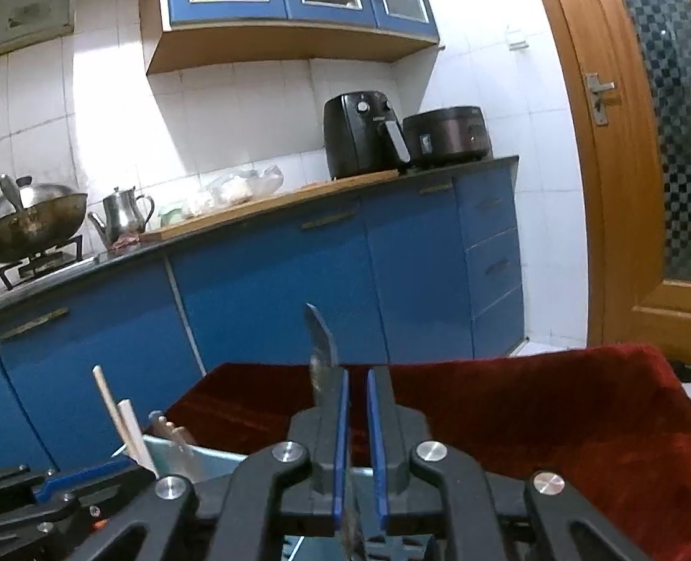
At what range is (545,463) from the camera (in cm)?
23.7

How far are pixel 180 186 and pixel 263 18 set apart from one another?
57.5 cm

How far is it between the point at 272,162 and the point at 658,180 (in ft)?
4.374

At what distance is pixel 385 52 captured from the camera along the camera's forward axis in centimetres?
139.7

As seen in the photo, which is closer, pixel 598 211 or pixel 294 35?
pixel 294 35

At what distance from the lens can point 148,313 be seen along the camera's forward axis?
2.080 feet

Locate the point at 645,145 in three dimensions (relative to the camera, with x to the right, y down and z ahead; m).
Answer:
(0.968, -0.440, 0.893)

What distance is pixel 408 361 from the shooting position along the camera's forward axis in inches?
42.11

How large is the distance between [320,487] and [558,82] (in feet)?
4.713

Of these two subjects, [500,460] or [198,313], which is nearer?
[500,460]

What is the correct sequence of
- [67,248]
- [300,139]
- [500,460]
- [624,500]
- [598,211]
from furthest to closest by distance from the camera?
[300,139] → [598,211] → [67,248] → [500,460] → [624,500]

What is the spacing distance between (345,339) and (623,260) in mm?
1014

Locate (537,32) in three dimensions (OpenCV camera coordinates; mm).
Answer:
(679, -889, 1021)

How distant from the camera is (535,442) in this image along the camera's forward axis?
10.33 inches

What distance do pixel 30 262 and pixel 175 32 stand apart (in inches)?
26.56

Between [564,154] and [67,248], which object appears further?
[564,154]

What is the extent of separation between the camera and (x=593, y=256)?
1.176 meters

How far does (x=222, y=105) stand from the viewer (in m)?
1.150

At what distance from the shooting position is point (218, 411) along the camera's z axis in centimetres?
41.3

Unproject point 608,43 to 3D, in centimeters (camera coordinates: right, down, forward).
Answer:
(85.7, -78.2, 84.6)

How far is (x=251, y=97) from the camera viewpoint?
1.207 metres

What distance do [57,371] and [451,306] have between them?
3.497 feet

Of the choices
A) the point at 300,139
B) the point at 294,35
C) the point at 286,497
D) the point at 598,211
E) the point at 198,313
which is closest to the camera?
the point at 286,497
